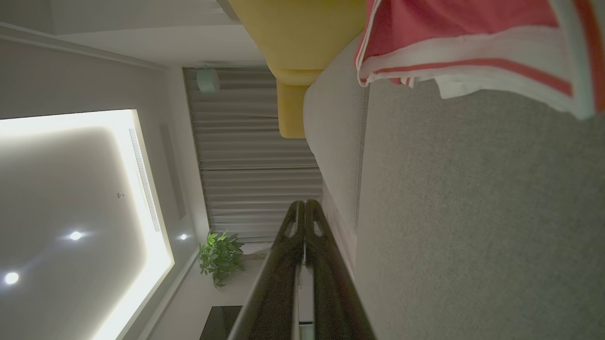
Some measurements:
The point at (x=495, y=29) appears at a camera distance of 10.3 cm.
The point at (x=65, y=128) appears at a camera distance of 192.4 cm.
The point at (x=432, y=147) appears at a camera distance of 19.7 cm.
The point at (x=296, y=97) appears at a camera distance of 262.1 cm.
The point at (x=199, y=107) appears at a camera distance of 347.2 cm.
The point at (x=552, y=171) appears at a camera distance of 10.8 cm.
